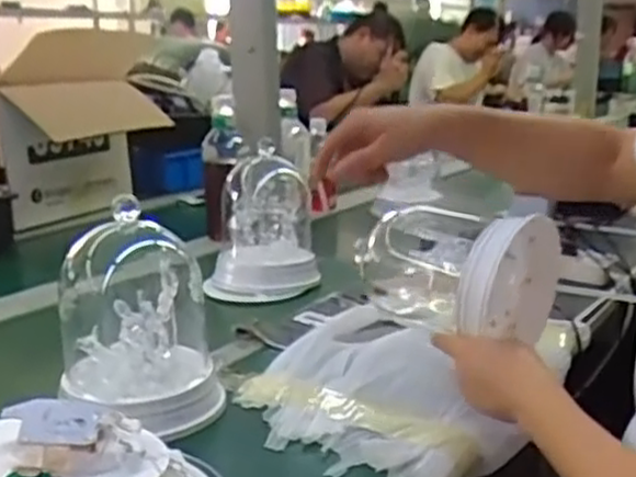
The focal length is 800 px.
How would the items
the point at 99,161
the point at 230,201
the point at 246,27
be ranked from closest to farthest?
the point at 230,201 → the point at 246,27 → the point at 99,161

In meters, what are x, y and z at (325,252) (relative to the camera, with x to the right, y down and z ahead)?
(0.014, 0.028, 1.554)

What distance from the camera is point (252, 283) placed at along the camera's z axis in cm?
107.6

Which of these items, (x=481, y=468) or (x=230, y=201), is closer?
(x=481, y=468)

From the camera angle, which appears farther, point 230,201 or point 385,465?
point 230,201

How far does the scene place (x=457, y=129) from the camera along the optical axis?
787 millimetres

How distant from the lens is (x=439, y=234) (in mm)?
792

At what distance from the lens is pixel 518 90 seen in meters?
2.671

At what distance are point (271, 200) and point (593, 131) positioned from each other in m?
0.455

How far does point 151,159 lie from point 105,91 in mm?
181

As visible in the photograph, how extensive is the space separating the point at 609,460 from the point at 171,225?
47.41 inches

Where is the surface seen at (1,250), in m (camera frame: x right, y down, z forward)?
(-0.506, 0.020, 1.329)

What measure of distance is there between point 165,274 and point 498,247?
0.308m

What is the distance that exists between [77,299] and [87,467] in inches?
9.01

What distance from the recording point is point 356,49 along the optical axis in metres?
2.440

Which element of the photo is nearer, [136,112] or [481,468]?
[481,468]

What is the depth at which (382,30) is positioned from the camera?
7.772 feet

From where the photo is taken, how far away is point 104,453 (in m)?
0.559

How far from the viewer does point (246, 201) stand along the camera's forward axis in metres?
1.114

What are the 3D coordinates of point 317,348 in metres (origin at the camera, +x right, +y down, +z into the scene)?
(0.000, 0.113, 0.825)

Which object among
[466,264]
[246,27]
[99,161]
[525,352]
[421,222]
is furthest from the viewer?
[99,161]

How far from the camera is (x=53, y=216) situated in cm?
149.9

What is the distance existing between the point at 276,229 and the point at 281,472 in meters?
0.530
